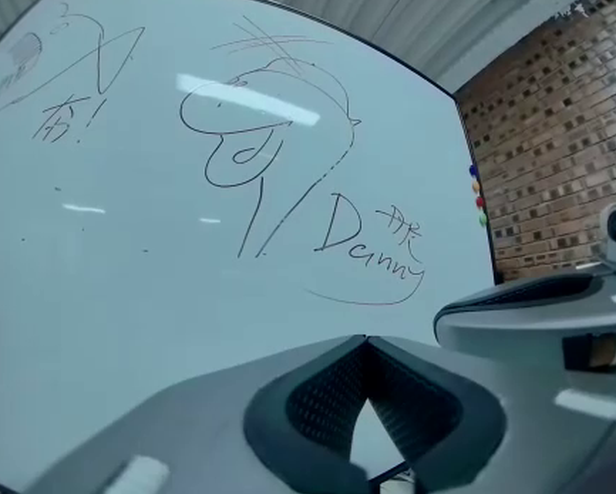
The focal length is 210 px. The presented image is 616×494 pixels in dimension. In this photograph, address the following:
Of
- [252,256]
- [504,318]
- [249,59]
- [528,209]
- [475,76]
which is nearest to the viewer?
[504,318]

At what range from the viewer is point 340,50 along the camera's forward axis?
0.34 meters

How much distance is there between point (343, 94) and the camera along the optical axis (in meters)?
0.33

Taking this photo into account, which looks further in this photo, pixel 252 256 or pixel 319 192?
pixel 319 192

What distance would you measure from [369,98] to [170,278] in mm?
425

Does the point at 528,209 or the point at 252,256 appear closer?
the point at 252,256

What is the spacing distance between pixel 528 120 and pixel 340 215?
4.150ft

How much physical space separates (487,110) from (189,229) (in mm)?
1556

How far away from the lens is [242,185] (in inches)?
9.87

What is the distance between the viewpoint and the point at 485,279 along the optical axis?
386mm

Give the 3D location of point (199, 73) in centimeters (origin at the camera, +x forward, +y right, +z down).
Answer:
(24.7, -16.6, -23.7)

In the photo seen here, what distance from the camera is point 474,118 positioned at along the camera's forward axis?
3.106 feet

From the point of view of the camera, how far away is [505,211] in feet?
2.72

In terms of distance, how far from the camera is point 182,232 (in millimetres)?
224

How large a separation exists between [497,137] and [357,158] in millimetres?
1204

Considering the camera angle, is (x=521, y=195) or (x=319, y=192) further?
(x=521, y=195)

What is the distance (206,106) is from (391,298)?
14.47 inches

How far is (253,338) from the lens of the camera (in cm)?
23.2

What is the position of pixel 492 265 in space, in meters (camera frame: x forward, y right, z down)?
(0.407, 0.453, 0.055)

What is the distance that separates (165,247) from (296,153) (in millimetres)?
193

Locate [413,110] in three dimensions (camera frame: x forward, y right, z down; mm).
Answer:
(390, 226, -314)

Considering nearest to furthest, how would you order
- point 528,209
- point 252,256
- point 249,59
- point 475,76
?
point 252,256, point 249,59, point 528,209, point 475,76

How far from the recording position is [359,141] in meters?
0.32
